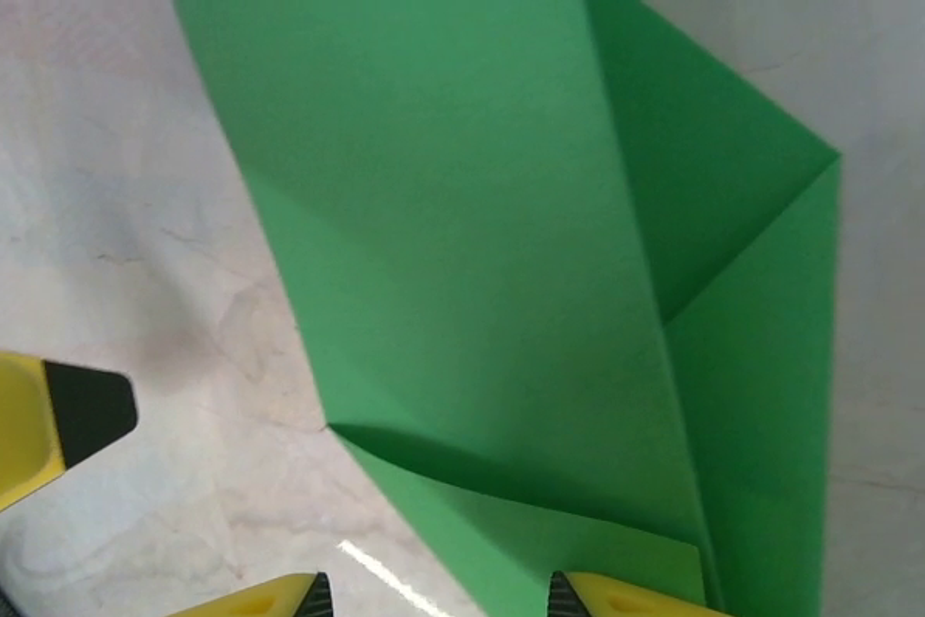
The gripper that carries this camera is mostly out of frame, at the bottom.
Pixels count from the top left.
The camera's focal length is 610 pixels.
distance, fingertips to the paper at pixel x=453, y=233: 6.6 cm
